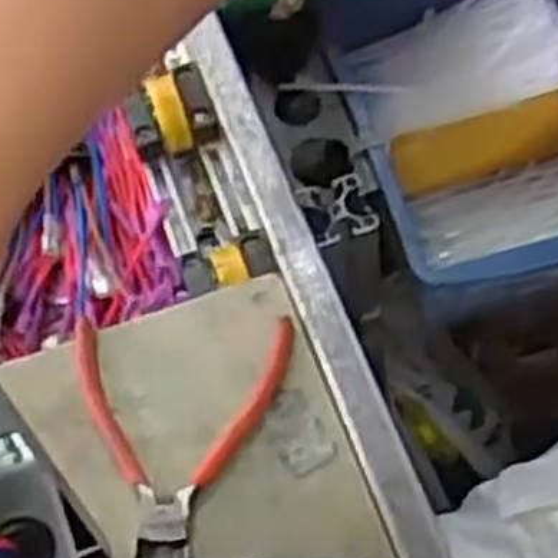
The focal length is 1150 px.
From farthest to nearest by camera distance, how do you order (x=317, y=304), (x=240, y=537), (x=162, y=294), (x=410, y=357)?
(x=410, y=357)
(x=162, y=294)
(x=317, y=304)
(x=240, y=537)

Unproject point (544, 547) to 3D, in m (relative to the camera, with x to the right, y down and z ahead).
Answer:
(0.148, 0.149, 0.626)

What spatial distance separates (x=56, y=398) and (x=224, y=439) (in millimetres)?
96

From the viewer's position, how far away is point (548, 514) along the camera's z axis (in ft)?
2.08

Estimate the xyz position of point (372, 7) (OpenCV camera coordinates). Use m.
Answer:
(0.062, -0.179, 0.771)

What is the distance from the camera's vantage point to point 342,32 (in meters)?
0.78

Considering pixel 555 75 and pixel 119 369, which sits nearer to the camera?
pixel 119 369

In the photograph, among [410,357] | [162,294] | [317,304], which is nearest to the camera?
[317,304]

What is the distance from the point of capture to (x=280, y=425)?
1.899 feet

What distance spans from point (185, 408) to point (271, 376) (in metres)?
0.05

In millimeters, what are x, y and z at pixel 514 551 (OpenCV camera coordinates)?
(132, 153, 635)

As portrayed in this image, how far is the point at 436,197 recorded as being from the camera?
75.6 centimetres

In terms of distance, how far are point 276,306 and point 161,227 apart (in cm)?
11.8

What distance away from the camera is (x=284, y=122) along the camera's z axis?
72.3 centimetres

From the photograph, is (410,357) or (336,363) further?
(410,357)

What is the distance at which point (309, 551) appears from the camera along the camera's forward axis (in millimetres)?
546

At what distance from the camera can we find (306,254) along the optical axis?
24.64 inches

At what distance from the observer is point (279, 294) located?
24.47 inches

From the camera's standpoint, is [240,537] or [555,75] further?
[555,75]

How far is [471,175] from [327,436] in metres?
0.26

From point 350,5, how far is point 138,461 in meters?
0.35

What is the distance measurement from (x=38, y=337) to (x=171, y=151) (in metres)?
0.14

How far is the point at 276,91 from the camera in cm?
73.3
